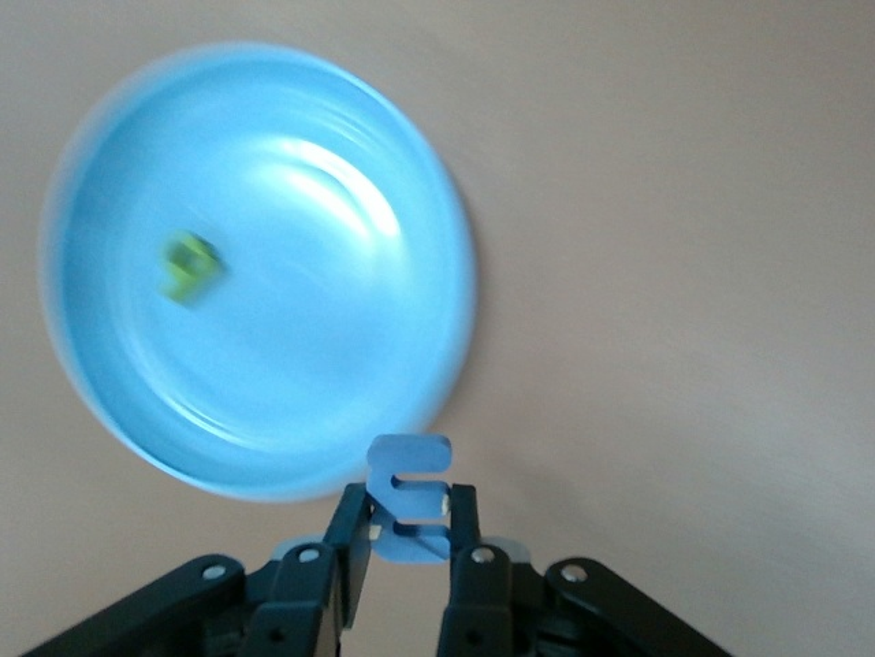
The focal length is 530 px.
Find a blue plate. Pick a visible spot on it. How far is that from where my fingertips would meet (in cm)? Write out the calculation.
Where the fingertips would meet: at (408, 534), depth ≈ 16.4 cm
Blue plate: at (260, 253), depth ≈ 25.4 cm
Forward = object depth - fingertip depth = 25.4 - 16.4 = 9.0 cm
Right of the fingertips ≈ -7.7 cm
Down from the fingertips ≈ -10.1 cm
Straight-line distance = sqrt(forward^2 + right^2 + down^2) = sqrt(9.0^2 + (-7.7)^2 + (-10.1)^2) = 15.6 cm
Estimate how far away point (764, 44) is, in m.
0.22
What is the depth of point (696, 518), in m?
0.24
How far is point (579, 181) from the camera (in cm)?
23.6
